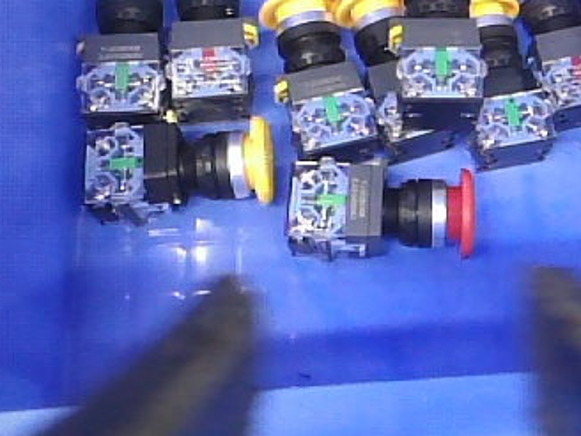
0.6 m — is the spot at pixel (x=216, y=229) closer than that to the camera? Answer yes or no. yes
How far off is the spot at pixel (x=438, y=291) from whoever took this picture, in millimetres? Around 370 mm.
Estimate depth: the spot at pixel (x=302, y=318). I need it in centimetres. It's 37.0 cm away.
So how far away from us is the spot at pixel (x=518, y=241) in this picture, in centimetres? About 37.4 cm.
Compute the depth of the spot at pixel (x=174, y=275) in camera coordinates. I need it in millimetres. 378 mm or so.
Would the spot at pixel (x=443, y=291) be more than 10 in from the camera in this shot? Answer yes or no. yes
